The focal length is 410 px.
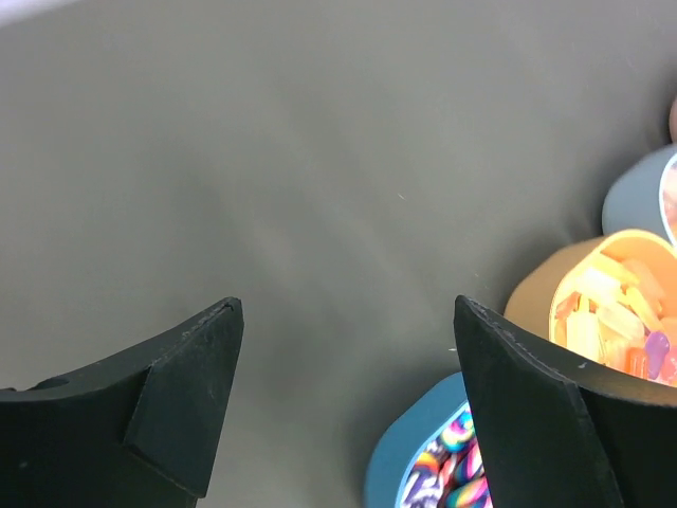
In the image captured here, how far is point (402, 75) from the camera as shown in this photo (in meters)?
0.227

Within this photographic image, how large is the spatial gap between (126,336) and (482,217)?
18.4 cm

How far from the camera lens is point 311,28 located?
0.217 meters

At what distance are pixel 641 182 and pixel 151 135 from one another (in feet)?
0.839

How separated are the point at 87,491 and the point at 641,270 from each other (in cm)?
25.8

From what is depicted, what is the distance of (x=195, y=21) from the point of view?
0.201m

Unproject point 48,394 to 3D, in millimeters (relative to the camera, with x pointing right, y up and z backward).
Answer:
(-45, -21, -63)

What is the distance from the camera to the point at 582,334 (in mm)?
209

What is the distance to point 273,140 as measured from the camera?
20.1cm

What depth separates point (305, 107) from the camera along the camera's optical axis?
208 mm

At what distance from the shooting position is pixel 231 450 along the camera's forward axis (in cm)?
17.3

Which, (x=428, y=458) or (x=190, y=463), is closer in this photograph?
(x=190, y=463)

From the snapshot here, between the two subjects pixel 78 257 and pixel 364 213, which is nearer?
pixel 78 257

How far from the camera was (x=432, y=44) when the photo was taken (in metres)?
0.237

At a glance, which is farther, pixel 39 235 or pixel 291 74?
pixel 291 74

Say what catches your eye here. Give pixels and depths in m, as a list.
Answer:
- orange tray [534, 291]: 0.202 m

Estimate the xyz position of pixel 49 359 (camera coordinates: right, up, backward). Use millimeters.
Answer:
(-116, -41, -161)

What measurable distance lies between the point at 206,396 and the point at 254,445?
7.6 cm
